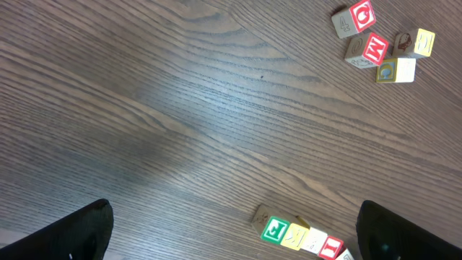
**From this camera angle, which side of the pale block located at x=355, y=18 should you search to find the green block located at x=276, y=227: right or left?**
Left

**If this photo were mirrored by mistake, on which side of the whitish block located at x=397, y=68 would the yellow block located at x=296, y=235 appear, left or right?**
Right

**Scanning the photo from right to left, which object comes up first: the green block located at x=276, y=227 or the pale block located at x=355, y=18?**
The pale block

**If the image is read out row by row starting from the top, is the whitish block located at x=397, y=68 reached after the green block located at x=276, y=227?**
No

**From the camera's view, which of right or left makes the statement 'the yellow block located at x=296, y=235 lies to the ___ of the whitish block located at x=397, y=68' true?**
Left

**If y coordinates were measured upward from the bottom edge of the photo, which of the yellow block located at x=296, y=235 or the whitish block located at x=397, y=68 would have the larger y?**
The whitish block

